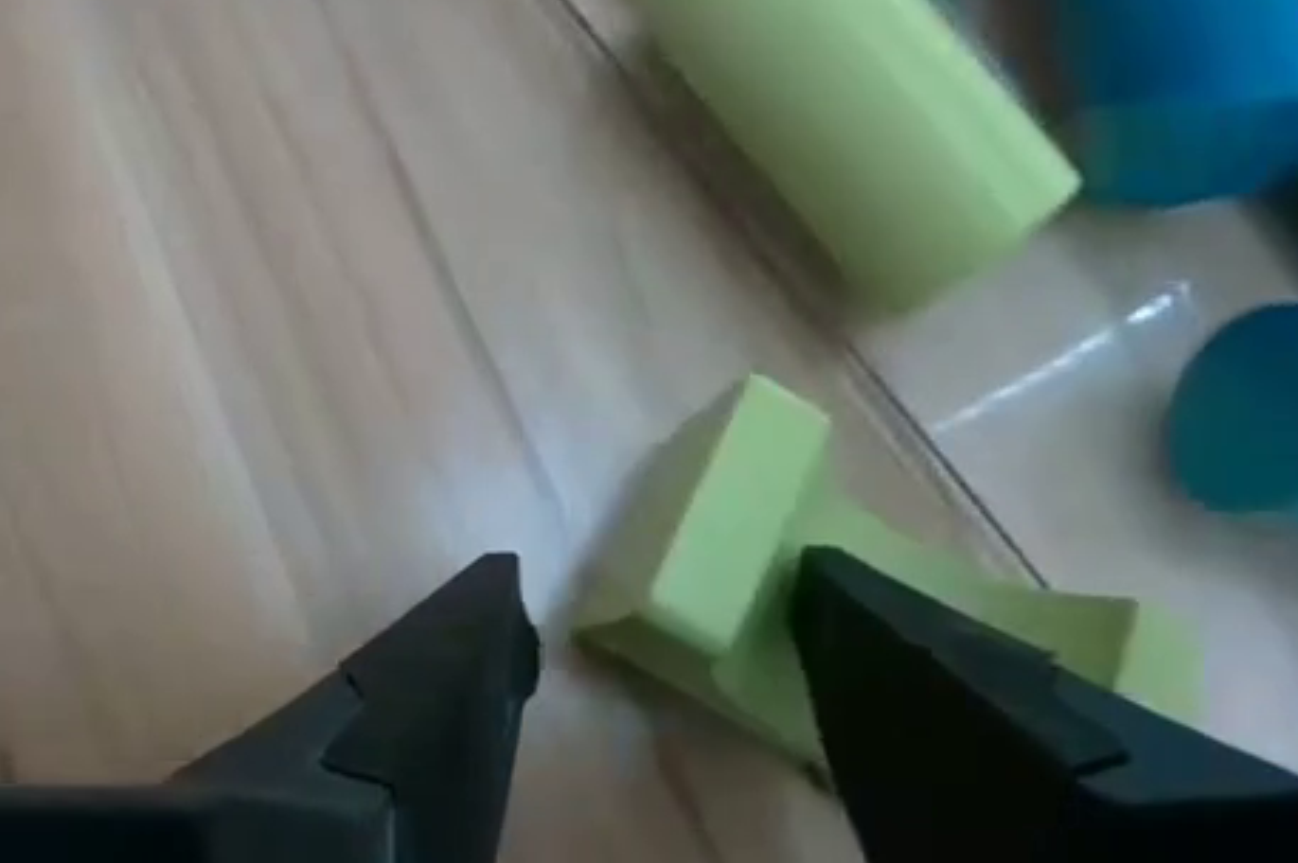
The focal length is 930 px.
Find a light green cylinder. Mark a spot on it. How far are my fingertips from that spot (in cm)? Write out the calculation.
Where the fingertips would meet: pixel (674, 593), depth ≈ 10.9 cm
Light green cylinder: pixel (853, 109), depth ≈ 11.4 cm
Forward = object depth - fingertip depth = 11.4 - 10.9 = 0.5 cm
Right of the fingertips ≈ 2.3 cm
Down from the fingertips ≈ -5.9 cm
Total distance = √(forward² + right² + down²) = √(0.5² + 2.3² + (-5.9)²) = 6.4 cm
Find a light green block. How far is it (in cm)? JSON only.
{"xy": [717, 523], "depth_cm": 9.6}
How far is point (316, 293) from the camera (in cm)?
12.2
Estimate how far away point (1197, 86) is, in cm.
12.8
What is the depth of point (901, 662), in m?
0.083
